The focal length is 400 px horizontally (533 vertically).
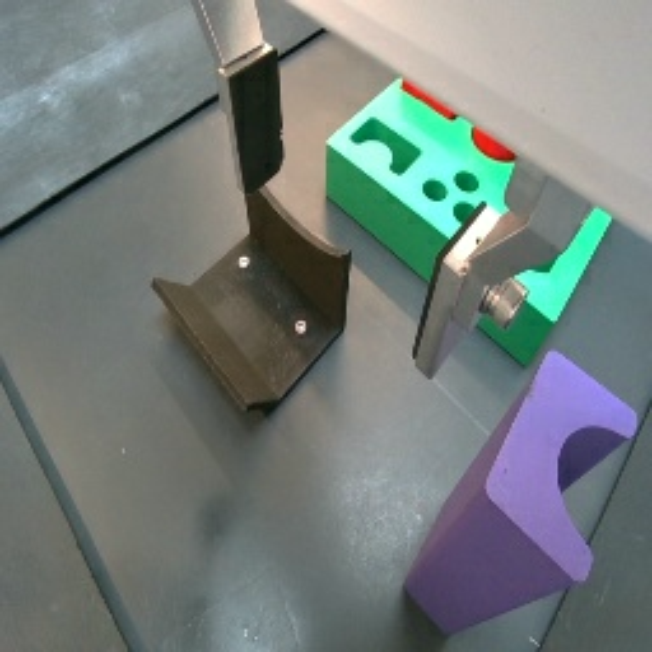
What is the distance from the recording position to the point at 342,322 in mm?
334

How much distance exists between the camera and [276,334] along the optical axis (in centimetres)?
33.5

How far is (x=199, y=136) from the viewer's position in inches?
18.15

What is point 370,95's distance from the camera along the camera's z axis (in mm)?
498

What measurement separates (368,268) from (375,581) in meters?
0.203

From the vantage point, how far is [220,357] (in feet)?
0.970

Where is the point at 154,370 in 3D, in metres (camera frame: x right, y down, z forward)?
(-0.136, 0.028, 0.327)

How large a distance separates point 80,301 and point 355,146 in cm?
27.4

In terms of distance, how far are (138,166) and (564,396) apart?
43.7 cm

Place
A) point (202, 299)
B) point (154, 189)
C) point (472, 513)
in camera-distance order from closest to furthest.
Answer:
point (472, 513) → point (202, 299) → point (154, 189)

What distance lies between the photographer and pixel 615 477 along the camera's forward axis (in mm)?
291

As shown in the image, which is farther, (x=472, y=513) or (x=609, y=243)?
(x=609, y=243)

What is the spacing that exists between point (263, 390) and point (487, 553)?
0.186 metres

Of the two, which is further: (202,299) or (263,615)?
(202,299)

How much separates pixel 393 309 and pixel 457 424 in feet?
0.304

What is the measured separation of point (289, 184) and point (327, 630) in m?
0.315

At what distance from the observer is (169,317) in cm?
35.0

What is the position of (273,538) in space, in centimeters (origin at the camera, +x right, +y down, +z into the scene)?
(-3.1, 11.0, 27.2)

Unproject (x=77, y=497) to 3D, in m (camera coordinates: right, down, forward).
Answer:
(-0.173, 0.093, 0.282)

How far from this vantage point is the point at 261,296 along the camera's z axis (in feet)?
1.154

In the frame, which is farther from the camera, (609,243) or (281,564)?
(609,243)

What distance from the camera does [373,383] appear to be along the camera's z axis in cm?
32.4

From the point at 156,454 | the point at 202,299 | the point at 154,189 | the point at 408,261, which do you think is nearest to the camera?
the point at 156,454
